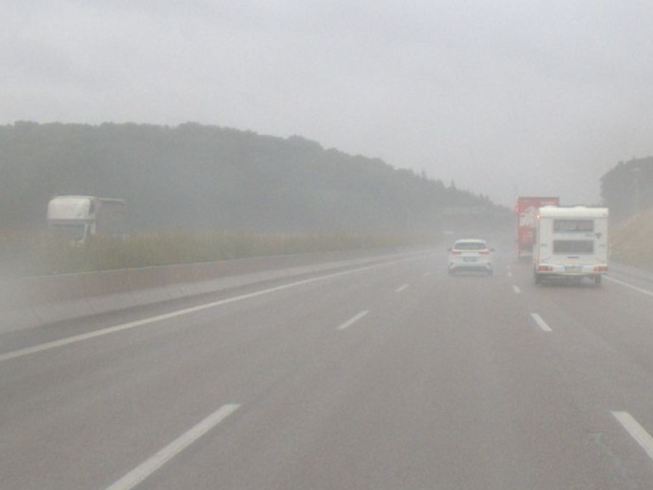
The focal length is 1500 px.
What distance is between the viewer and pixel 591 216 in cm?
4677

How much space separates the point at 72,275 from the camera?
2880cm

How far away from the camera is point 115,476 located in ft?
33.1

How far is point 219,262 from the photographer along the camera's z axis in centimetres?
4387

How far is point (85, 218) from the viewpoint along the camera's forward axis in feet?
240

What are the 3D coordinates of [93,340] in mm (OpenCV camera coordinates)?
(-3485, 1372, 23189)

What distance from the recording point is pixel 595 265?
46705 mm

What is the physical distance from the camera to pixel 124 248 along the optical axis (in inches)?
1364

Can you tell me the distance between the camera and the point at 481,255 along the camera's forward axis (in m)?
58.8

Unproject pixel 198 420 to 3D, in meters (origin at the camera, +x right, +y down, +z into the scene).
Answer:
(-1.08, 1.43, 13.03)

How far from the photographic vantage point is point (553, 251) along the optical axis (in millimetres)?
46819
